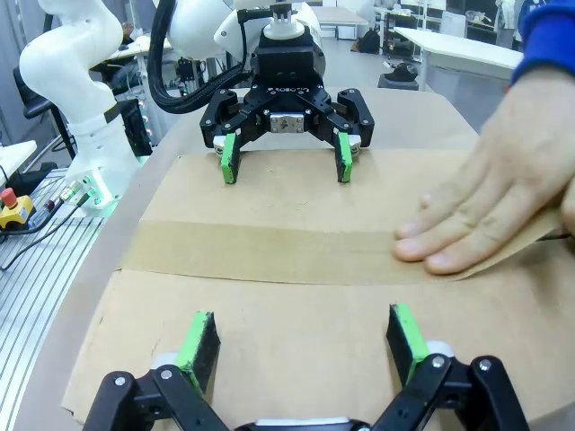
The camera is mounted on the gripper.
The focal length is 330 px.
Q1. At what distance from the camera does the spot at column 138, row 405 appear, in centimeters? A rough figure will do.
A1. 9

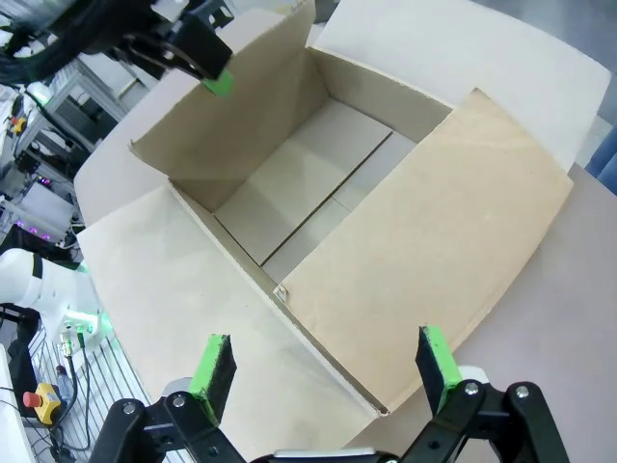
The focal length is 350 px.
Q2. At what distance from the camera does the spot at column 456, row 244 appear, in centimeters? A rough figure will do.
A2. 24

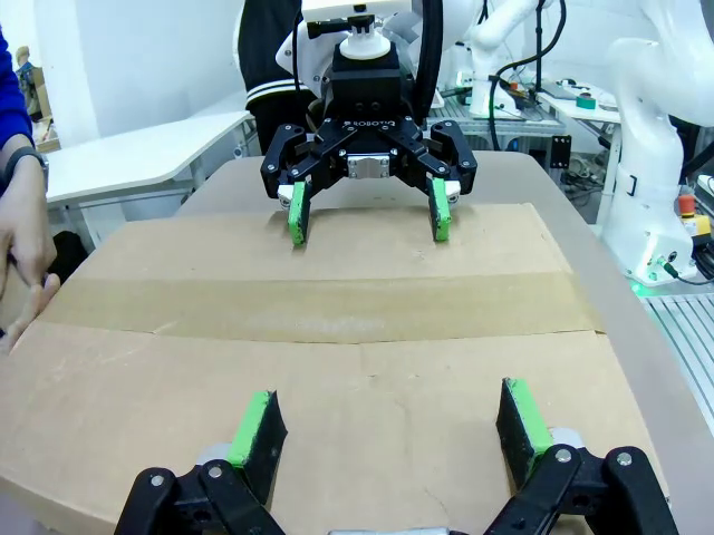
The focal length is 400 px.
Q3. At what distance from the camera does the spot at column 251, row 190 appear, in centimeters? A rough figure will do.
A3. 62

